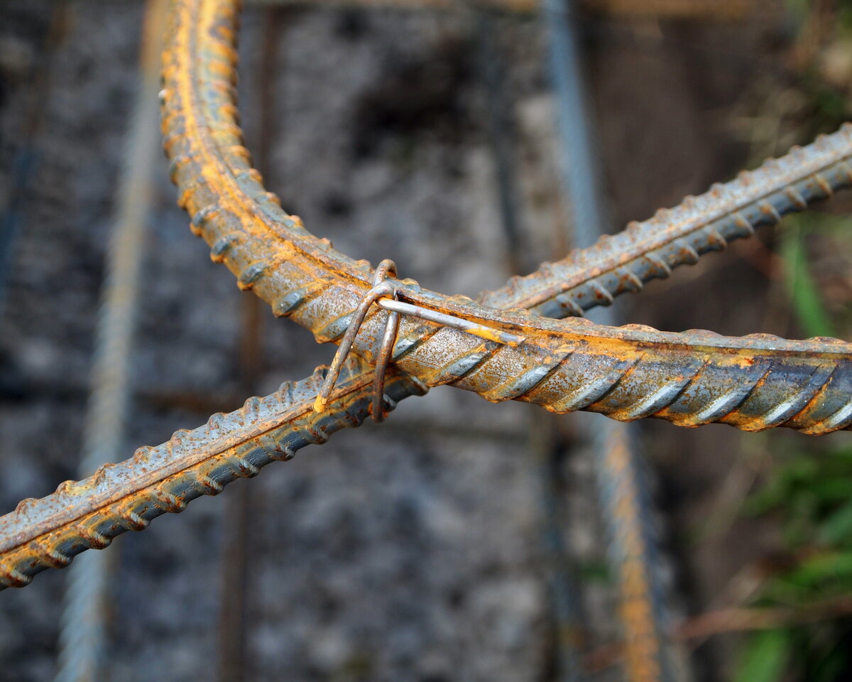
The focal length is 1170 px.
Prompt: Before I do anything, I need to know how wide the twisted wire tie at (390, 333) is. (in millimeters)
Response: 22 mm

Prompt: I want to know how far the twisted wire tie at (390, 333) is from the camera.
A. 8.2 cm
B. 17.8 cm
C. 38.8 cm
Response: B.

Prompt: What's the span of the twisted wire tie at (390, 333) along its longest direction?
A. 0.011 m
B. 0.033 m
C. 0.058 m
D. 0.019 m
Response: B.

